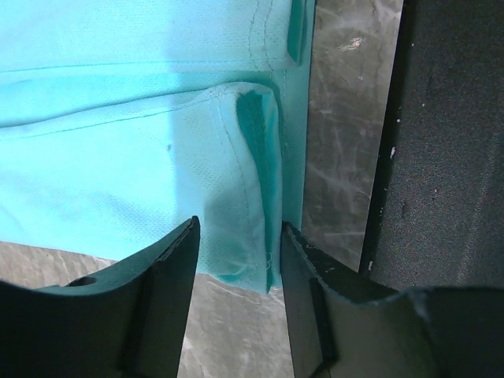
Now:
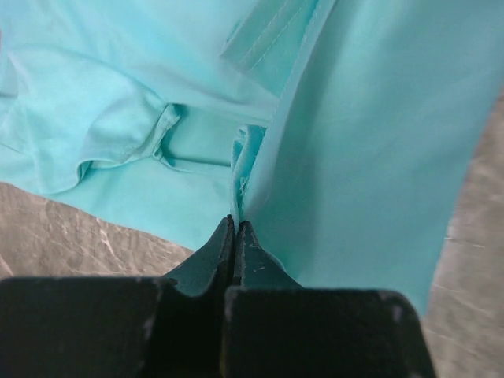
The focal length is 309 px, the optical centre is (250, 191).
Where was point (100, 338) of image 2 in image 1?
on the gripper
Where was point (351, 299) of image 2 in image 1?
on the gripper
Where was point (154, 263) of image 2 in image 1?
out of view
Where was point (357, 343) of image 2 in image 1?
on the gripper
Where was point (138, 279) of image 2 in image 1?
on the gripper
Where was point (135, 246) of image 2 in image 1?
out of view
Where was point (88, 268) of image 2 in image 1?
out of view
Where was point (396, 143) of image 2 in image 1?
out of view
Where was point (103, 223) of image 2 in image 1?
out of view
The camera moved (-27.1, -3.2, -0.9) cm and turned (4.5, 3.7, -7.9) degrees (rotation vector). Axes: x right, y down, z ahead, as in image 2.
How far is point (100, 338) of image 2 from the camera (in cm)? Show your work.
In image 1: it moves with the camera, so can't triangulate
Estimated depth ≈ 3.0 cm
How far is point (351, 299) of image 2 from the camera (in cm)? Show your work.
In image 1: it moves with the camera, so can't triangulate
Estimated depth ≈ 3.3 cm
